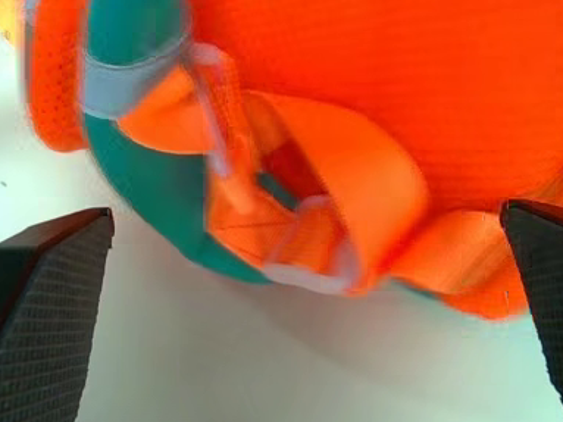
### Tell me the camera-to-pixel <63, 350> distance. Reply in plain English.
The estimated depth of pixel <63, 350> from the camera is 8.0 cm.

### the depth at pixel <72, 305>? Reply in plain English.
Pixel <72, 305> appears at a camera distance of 8.3 cm.

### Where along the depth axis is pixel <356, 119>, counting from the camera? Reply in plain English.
The depth of pixel <356, 119> is 12.6 cm.

